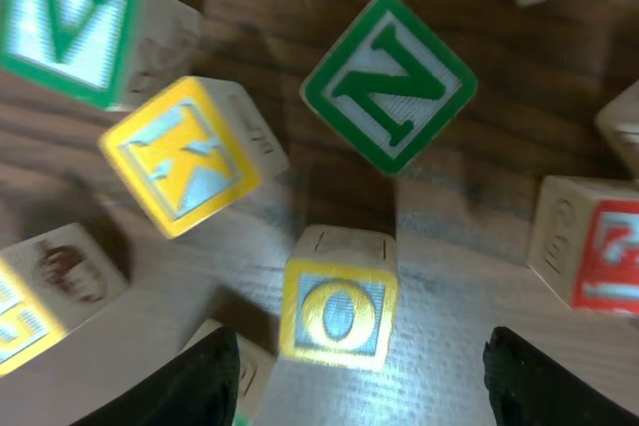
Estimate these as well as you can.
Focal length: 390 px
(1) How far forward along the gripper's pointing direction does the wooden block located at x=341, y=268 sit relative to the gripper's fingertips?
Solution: 0.012 m
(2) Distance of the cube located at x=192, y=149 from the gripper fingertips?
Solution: 0.063 m
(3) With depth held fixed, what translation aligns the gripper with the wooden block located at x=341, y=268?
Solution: left: 0.004 m, then up: 0.016 m
